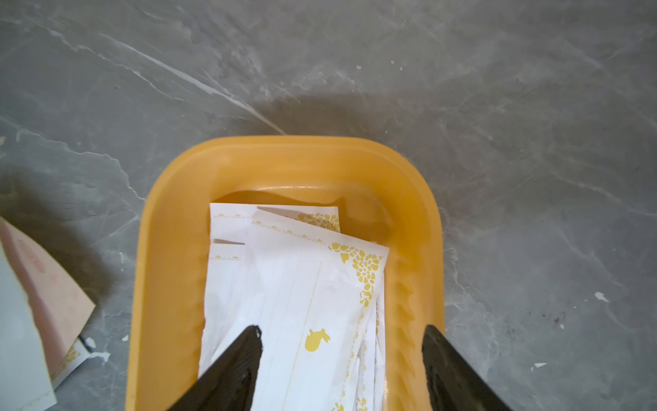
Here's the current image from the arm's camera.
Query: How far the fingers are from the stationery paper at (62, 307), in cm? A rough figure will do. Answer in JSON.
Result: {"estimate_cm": 24}
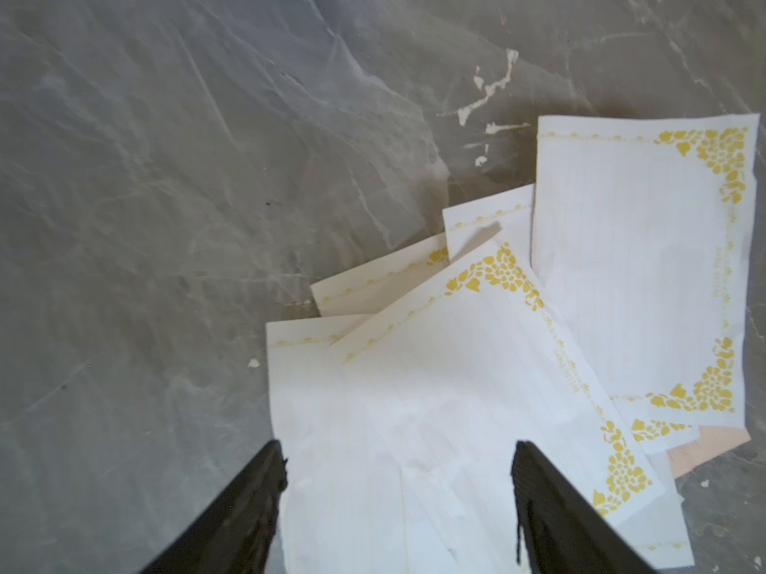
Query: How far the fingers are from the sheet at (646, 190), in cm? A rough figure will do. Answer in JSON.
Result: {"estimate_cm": 17}
